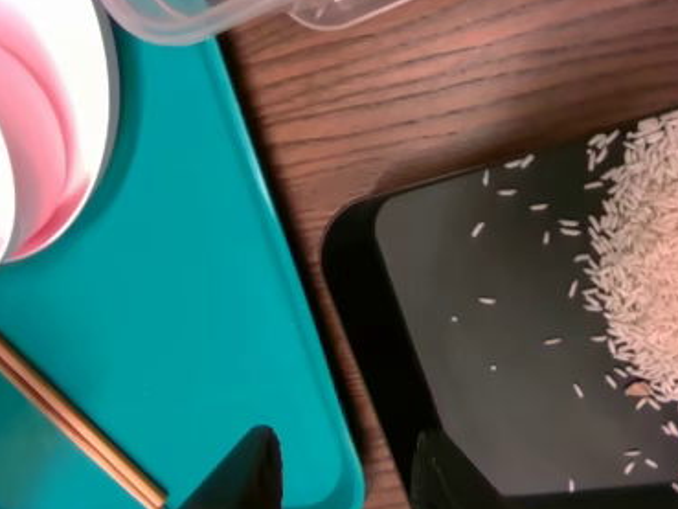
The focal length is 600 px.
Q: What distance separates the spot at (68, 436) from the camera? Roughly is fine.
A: 0.34 m.
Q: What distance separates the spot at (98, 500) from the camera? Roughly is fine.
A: 0.36 m.
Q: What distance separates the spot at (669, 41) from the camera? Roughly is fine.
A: 0.20 m.
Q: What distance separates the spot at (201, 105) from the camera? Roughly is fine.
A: 0.25 m.
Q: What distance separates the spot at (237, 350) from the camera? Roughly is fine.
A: 0.29 m.
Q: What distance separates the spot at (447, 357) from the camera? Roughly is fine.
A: 0.26 m.
